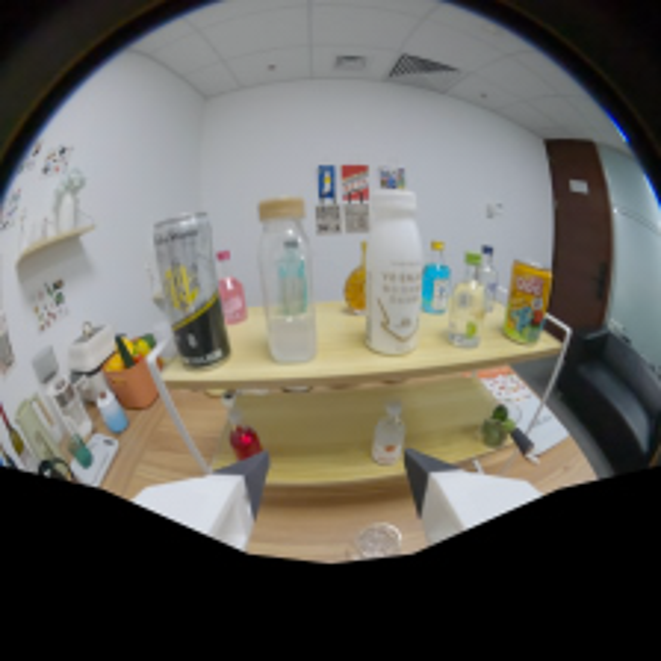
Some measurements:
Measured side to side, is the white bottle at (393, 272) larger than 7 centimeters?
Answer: No
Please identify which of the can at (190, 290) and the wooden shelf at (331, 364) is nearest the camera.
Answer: can
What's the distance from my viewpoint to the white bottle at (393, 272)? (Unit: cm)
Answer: 20.7
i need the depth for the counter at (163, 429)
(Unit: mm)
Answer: 555
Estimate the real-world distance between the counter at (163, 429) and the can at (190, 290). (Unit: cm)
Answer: 57.6
